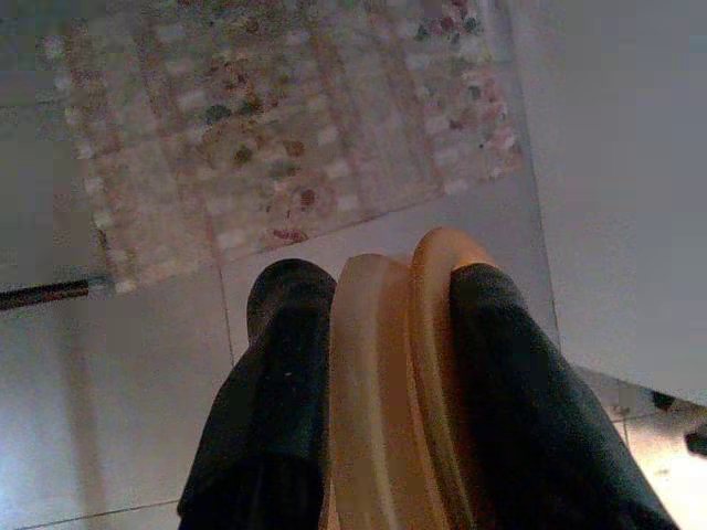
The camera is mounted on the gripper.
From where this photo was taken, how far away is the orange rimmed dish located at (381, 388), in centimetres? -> 6.8
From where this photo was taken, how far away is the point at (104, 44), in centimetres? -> 64.9
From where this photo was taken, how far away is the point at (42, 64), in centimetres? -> 64.4
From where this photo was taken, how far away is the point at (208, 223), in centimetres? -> 65.2
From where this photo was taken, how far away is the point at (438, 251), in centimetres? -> 9.1
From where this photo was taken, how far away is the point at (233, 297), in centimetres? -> 65.2
